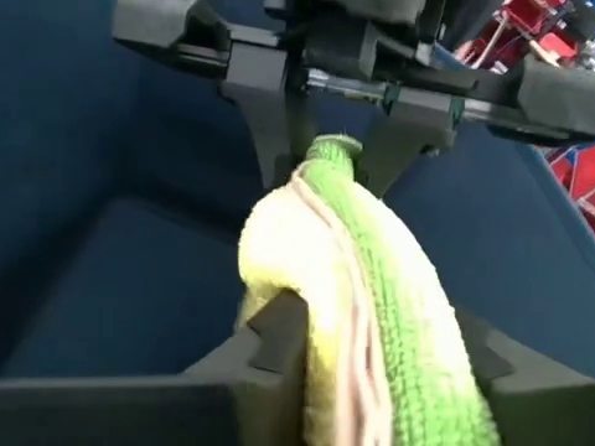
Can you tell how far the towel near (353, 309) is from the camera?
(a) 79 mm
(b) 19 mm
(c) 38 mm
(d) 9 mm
a
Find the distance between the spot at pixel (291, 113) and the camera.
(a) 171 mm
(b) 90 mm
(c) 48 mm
a
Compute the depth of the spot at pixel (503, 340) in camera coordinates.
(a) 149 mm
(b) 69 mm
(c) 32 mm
b
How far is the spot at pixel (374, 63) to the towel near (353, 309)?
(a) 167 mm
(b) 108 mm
b
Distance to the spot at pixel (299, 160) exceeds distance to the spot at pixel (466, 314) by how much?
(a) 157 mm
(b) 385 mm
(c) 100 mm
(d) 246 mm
c
